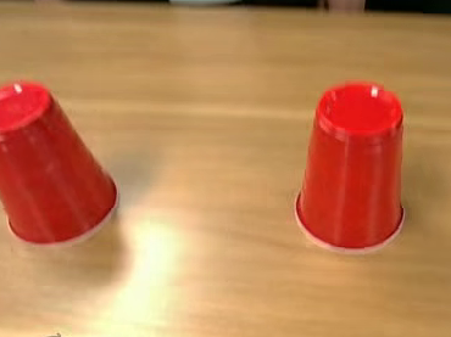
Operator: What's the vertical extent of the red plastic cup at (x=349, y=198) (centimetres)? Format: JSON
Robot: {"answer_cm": 11.1}
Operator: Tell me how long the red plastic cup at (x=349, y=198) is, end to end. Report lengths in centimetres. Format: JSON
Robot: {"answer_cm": 13.3}
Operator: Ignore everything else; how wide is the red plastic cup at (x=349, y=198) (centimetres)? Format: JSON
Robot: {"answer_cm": 7.1}
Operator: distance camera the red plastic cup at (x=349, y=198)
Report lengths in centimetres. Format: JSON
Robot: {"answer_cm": 35.8}
